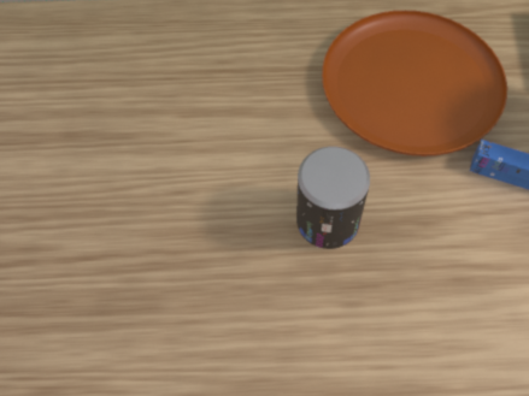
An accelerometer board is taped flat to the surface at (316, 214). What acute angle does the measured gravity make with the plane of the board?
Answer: 0°
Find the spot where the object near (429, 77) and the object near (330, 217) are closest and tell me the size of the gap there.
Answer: 7.4 centimetres
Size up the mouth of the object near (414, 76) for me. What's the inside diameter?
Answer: 23.9 centimetres
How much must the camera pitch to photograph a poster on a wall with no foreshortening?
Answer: 63°
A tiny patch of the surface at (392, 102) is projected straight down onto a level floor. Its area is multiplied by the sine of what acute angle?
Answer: 90°
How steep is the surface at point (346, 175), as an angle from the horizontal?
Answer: 0°
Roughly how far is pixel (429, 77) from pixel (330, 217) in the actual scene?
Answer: 30.0 centimetres
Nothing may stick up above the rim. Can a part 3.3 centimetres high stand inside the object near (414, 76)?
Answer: No
